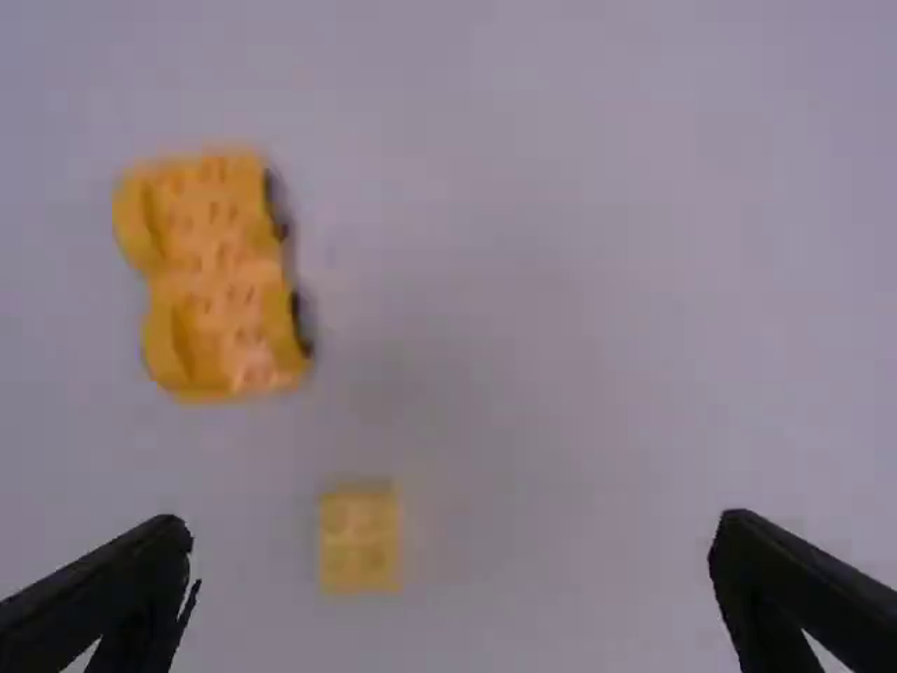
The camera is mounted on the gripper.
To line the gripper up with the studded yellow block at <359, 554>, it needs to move 1.5 inches to the left.
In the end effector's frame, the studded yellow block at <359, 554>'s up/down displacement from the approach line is 3.9 inches down.
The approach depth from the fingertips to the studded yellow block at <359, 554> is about 3.6 inches.
